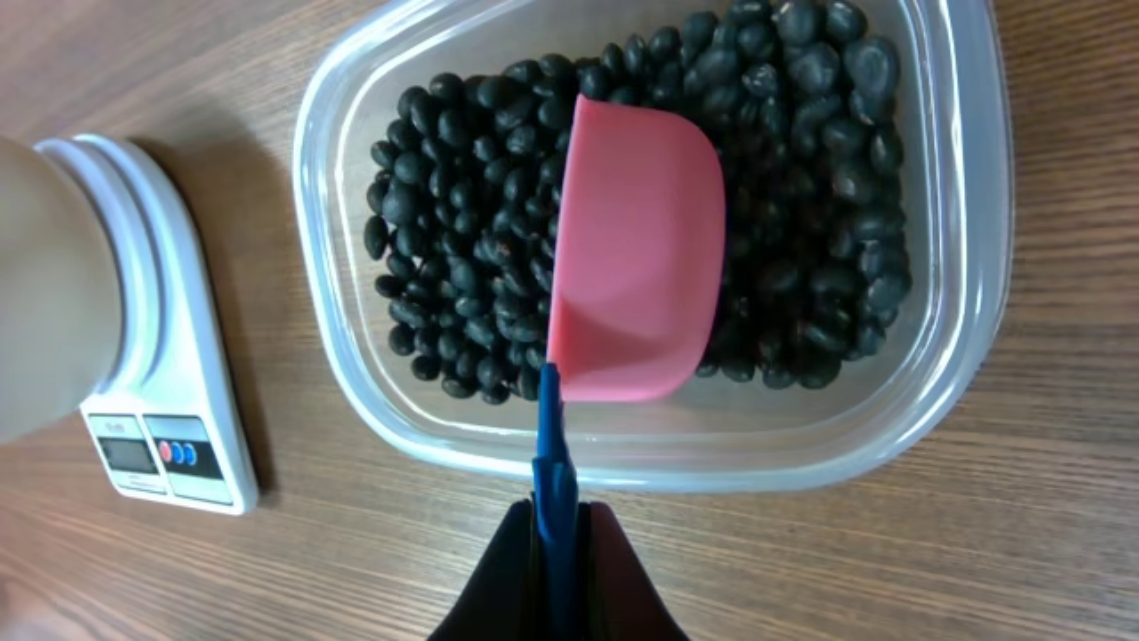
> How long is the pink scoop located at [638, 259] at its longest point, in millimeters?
Approximately 65 millimeters.
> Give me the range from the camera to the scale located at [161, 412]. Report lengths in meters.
Approximately 0.328 meters.
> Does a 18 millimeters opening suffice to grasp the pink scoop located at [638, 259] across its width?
No.
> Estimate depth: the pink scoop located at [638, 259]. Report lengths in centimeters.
Approximately 12.3 centimeters.
